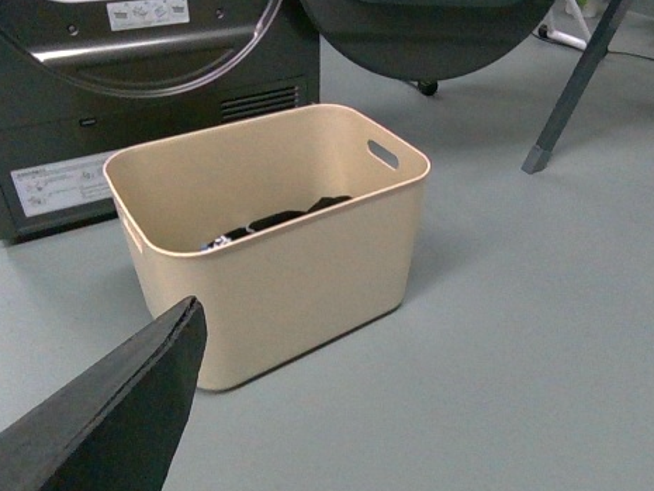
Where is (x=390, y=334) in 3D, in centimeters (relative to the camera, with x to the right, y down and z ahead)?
(9.4, 13.0, 83.1)

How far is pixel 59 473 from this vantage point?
66mm

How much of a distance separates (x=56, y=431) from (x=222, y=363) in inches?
25.93

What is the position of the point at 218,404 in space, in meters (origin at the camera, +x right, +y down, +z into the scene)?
(-0.134, 0.198, 0.726)

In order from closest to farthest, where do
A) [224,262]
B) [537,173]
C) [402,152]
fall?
[224,262], [402,152], [537,173]

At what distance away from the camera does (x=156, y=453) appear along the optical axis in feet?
0.292

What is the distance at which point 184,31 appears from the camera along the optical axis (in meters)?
0.961

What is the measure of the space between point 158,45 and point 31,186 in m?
0.315

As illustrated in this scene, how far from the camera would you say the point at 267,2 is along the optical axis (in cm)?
99.4

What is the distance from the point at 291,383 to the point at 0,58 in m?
0.647

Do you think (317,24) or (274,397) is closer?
(274,397)

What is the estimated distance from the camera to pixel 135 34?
93.4 cm

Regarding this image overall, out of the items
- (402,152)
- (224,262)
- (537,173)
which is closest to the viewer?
(224,262)

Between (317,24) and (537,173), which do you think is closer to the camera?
(317,24)

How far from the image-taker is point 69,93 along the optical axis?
92.5 centimetres

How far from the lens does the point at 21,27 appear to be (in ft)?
2.832

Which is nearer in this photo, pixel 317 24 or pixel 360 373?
pixel 360 373

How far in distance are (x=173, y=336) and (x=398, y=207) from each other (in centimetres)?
64.8

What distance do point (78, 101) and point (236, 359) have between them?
1.716 ft

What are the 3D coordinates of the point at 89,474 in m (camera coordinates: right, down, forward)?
(-0.029, 0.028, 0.072)

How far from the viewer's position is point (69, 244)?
101.6 cm

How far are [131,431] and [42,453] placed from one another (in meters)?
0.014

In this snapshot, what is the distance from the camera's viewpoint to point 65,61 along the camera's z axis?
90.0 cm
